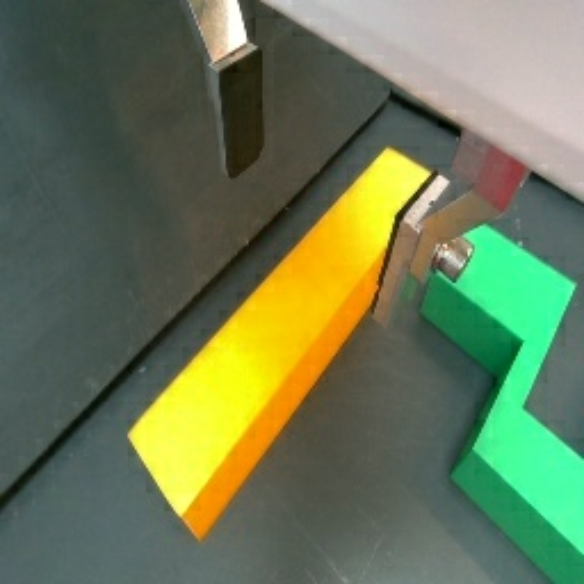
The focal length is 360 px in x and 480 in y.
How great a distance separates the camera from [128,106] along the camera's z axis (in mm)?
197

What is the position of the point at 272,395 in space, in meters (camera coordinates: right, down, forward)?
(-0.005, 0.033, 0.157)

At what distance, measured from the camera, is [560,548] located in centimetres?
13.9

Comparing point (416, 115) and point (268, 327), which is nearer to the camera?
point (268, 327)

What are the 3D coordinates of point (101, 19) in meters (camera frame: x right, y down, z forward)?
(-0.098, -0.110, 0.188)

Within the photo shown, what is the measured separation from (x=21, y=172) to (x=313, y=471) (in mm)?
179

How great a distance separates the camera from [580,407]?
7.41 inches

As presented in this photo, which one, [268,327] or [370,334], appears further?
[370,334]

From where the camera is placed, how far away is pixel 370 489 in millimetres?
172

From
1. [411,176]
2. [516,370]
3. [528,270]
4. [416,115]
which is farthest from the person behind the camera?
[416,115]

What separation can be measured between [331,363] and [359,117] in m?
0.172

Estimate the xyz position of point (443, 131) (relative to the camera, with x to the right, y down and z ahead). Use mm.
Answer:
(136, -105, 305)

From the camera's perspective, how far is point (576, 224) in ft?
0.819

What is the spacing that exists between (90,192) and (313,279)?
0.402 feet

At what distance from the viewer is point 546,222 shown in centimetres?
25.1

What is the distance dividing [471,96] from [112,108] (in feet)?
0.621

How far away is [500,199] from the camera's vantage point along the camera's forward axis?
8.8 cm

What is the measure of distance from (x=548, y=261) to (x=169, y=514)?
0.258m

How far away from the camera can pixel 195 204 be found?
219 millimetres

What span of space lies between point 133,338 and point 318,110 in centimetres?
18.1

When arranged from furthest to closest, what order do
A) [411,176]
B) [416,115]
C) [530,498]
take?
[416,115] > [411,176] > [530,498]

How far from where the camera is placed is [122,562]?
16.0 cm
